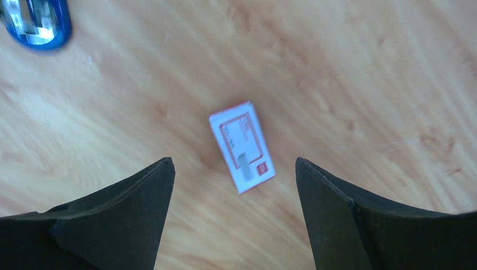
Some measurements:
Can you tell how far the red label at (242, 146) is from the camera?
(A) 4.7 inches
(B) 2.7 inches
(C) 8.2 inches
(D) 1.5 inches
(C) 8.2 inches
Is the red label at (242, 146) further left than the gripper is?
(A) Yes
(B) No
(B) No
